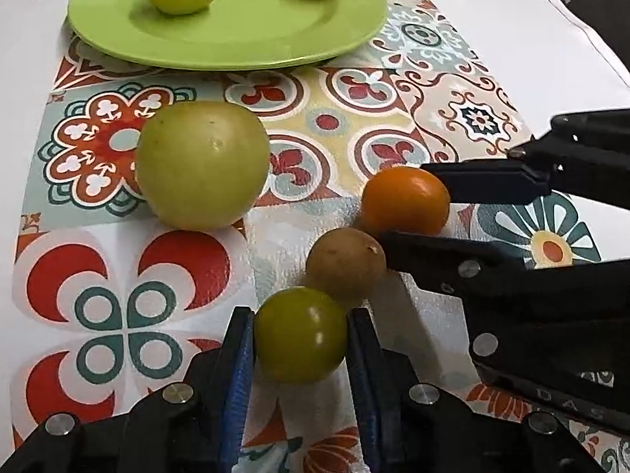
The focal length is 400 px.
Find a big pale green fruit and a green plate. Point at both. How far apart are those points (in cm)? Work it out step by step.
Big pale green fruit: pixel (201, 156), depth ≈ 12.2 cm
Green plate: pixel (256, 24), depth ≈ 22.8 cm
Difference in the image plane ≈ 10.1 cm
Depth difference = 22.8 − 12.2 = 10.6 cm
Straight-line distance = √(difference in the image plane² + depth difference²) = √(10.1² + 10.6²) = 14.6 cm
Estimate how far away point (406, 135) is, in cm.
20.0
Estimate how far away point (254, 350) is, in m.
0.12
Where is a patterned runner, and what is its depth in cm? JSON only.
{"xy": [118, 297], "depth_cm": 13.4}
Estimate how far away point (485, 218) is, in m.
0.18
